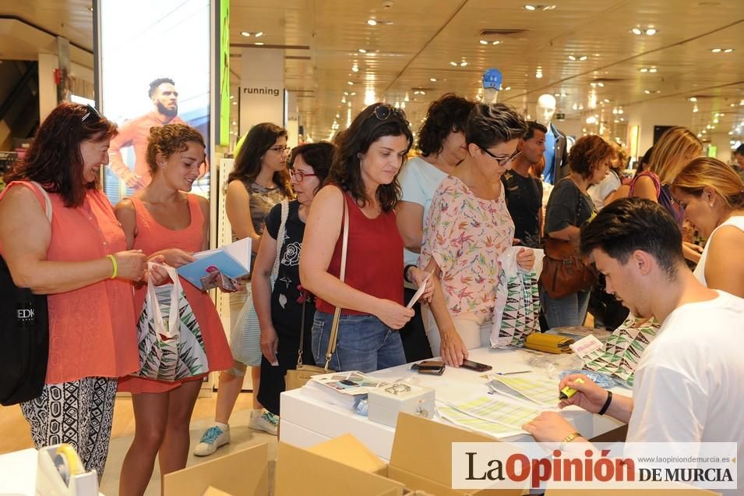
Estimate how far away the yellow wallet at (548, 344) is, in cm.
264.5
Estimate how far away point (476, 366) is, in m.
2.371
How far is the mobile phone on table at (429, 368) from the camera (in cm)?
230.5
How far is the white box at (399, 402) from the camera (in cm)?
176.4
